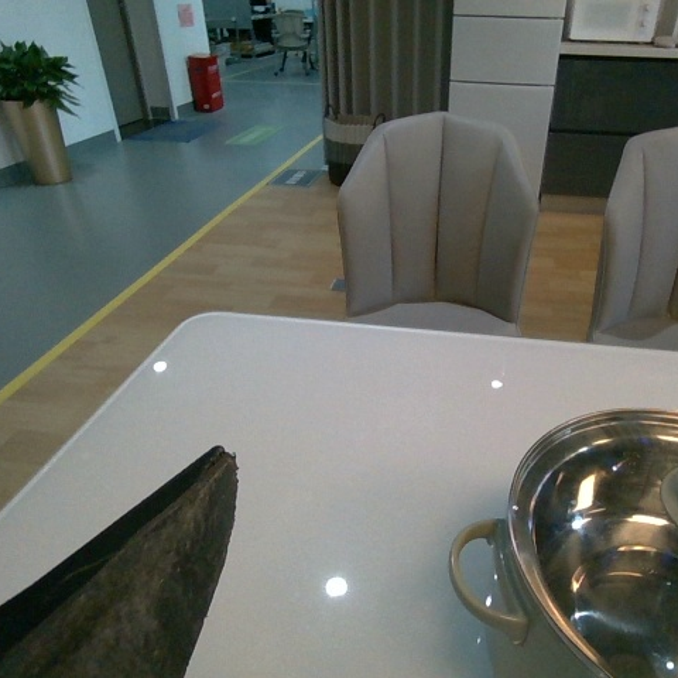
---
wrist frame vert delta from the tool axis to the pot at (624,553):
29.1 cm down
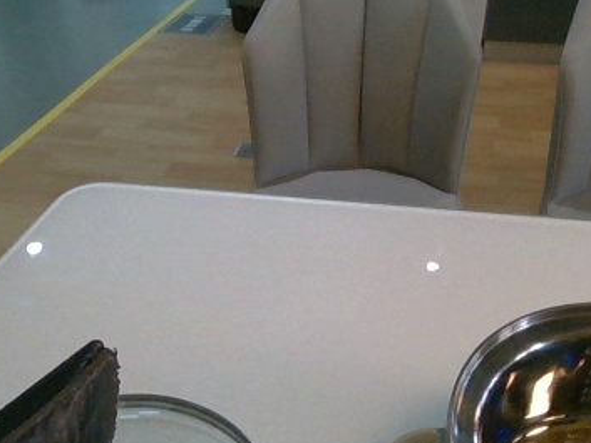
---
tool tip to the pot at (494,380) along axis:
22.0 cm
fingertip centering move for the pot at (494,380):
9.2 cm right, then 20.9 cm down
